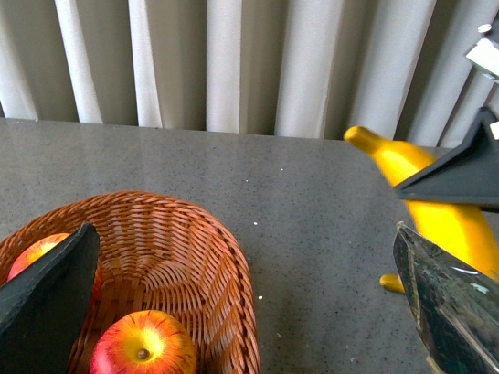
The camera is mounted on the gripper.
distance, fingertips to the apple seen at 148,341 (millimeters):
185
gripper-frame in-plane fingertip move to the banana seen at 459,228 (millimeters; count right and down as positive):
[131, 65]
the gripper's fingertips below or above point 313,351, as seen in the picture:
above
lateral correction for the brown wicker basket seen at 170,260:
left
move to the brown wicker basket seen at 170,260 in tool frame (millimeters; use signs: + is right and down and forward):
[-51, 221, 210]
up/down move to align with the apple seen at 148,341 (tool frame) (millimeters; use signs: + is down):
162
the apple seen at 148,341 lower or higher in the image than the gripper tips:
lower
